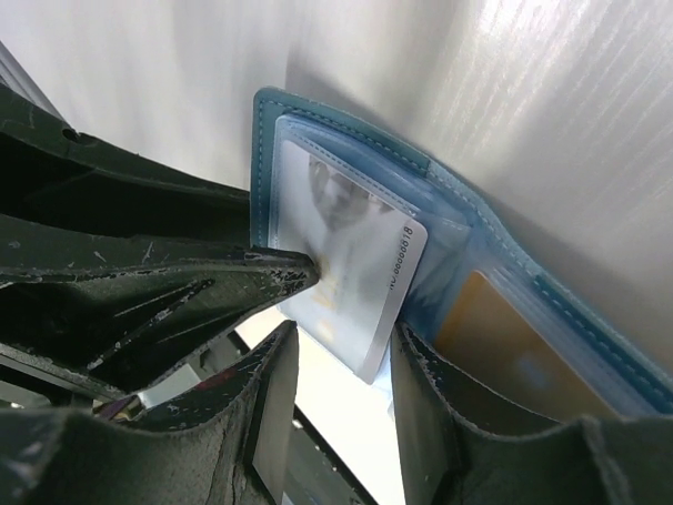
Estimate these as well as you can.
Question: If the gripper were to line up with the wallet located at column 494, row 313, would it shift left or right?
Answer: Right

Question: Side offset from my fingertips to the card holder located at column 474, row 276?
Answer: Right: 1.4 in

